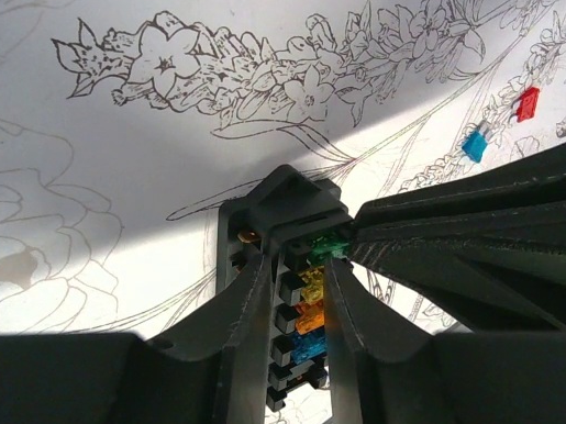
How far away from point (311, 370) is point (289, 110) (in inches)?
4.28

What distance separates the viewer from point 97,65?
0.111 meters

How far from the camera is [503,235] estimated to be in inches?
4.56

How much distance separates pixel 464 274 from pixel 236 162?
0.084m

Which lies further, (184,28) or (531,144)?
(531,144)

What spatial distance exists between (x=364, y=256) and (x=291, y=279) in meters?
0.027

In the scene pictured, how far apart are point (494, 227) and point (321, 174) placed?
7.6cm

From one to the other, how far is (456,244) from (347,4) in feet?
0.285

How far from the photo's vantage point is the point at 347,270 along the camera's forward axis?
0.412 ft

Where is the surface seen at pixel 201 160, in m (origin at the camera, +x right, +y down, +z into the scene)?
(-0.027, -0.017, 0.143)

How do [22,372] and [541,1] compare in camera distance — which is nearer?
[22,372]

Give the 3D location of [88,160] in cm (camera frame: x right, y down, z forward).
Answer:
(-5.4, -1.4, 12.2)

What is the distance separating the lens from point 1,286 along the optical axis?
0.126m

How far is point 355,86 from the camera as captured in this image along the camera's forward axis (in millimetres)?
164

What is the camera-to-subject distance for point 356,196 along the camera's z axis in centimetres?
19.8

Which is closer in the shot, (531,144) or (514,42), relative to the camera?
(514,42)

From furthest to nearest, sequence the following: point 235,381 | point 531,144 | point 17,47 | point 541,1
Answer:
point 531,144 → point 541,1 → point 17,47 → point 235,381

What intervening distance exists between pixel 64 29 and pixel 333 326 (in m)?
0.096

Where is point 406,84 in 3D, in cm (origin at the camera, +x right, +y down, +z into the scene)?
(5.2, -5.4, 18.0)

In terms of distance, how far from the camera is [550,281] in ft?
0.411

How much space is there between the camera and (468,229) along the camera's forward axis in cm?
12.3

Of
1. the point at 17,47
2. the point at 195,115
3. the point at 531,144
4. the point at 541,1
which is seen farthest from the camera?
the point at 531,144

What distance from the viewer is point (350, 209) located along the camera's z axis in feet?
0.659
